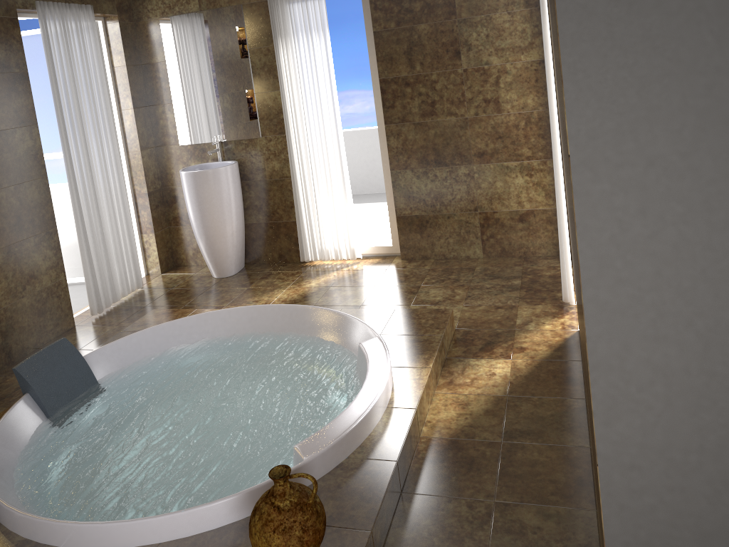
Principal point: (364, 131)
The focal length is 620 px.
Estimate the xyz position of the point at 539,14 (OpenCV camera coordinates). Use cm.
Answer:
(121, -81, 427)

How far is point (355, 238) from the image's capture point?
4.90 m

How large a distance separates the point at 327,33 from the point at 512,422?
3052mm

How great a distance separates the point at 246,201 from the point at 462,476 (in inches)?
128

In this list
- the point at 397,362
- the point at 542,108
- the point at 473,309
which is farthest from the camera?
the point at 542,108

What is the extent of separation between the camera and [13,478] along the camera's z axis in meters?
2.47

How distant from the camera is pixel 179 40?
510 centimetres

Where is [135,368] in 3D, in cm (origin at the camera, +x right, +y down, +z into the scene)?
(-124, 128, 332)

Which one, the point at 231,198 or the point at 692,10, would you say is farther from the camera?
the point at 231,198

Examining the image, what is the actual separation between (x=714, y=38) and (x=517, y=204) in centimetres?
402

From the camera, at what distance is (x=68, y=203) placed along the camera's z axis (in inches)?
208

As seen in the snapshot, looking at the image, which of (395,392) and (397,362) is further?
(397,362)

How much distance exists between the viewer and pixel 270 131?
4.98m

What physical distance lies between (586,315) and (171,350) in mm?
3283

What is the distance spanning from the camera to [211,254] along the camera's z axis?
191 inches

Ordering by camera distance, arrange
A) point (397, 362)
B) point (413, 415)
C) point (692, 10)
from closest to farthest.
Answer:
point (692, 10) < point (413, 415) < point (397, 362)

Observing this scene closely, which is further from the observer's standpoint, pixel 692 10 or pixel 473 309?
pixel 473 309

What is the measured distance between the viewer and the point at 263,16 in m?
4.86

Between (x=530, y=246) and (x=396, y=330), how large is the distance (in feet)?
5.31

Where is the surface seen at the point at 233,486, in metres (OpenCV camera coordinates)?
(-0.48, 1.31, 2.26)

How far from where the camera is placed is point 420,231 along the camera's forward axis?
4.74 meters

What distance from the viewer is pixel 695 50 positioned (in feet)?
2.00

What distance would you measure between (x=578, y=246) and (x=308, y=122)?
13.9 feet
